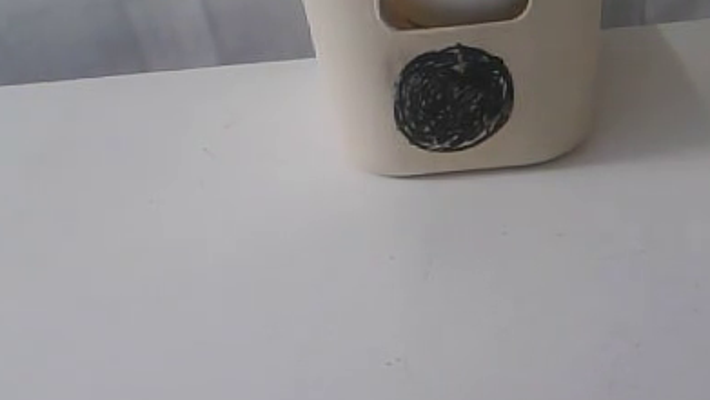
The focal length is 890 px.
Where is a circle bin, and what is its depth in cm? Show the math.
Position in the image: (491, 93)
Opposite edges: (311, 25), (600, 25)
Apparent span = 600 − 311 = 289 px
Actual span ≈ 15.5 cm
Distance = focal length × actual span / apparent span = 890 × 15.5 / 289 = 47.7 cm
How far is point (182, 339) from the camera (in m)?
0.421
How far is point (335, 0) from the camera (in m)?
0.458
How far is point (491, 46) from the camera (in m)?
0.471
